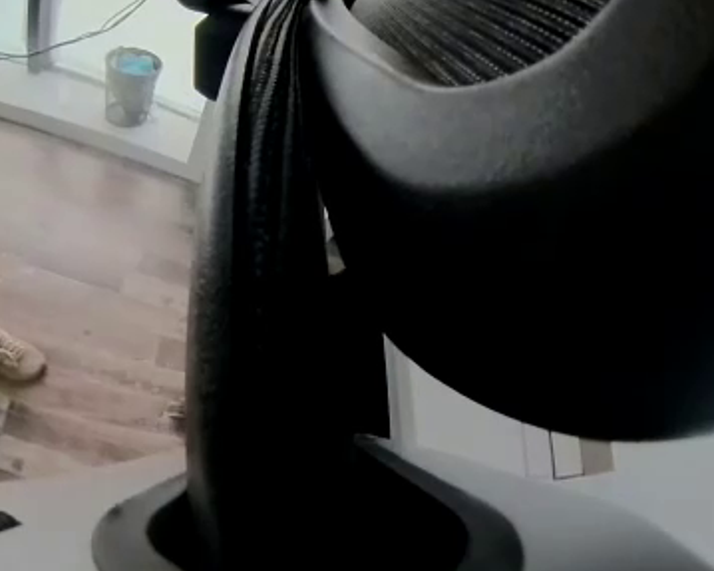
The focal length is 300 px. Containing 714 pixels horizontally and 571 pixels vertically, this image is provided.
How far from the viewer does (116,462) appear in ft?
1.975

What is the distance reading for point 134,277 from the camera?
2.872 ft

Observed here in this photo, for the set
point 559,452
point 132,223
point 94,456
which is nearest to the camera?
point 559,452

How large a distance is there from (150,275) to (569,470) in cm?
124.7

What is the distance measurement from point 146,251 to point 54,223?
0.363m

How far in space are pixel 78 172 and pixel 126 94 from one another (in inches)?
14.90

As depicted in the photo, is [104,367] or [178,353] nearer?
[104,367]

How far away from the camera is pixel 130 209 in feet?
3.172

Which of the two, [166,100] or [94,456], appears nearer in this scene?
[94,456]

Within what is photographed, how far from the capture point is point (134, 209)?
3.212 feet

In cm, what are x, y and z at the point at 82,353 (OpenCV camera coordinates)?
(-80.5, 21.3, 66.7)

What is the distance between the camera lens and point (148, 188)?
3.481 ft

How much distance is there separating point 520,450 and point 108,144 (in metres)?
1.654

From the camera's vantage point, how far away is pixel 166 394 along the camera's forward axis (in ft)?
2.577

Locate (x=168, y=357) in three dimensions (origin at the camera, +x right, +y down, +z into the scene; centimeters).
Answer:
(-60.3, 23.9, 84.2)

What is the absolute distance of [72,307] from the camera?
69.5 centimetres

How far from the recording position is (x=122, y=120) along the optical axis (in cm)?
95.6

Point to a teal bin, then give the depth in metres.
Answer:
(134,80), 0.826 metres
